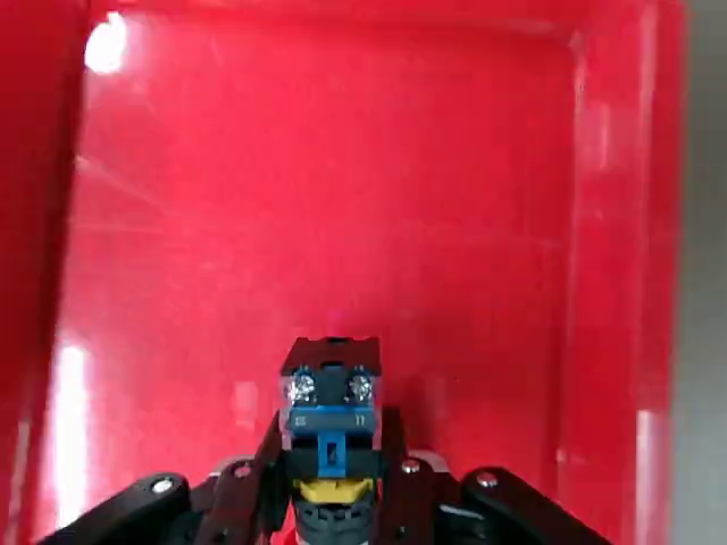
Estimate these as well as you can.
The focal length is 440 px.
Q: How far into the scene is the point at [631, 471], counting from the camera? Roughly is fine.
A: ~15 centimeters.
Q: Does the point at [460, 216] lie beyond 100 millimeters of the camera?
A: Yes.
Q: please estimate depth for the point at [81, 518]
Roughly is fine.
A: ~9 centimeters.
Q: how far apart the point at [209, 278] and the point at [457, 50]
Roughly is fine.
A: ~14 centimeters.
